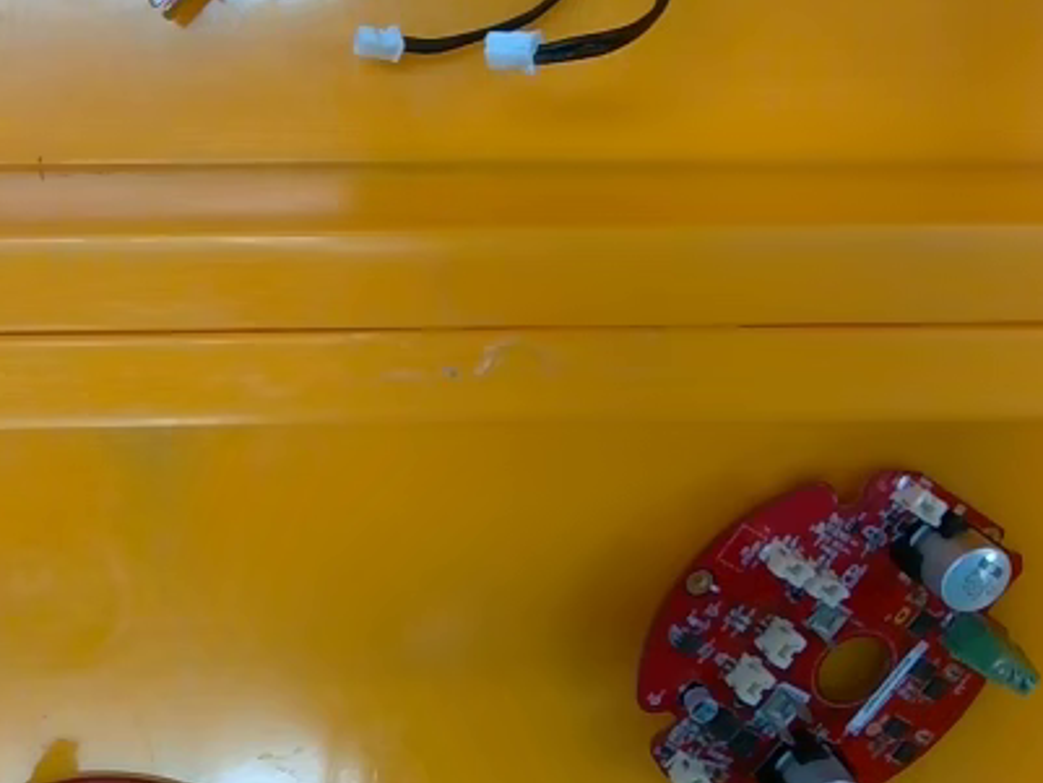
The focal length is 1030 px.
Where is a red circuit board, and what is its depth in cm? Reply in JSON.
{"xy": [721, 610], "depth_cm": 22.4}
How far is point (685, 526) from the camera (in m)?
0.231
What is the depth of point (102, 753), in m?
0.247
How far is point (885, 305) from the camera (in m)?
0.154
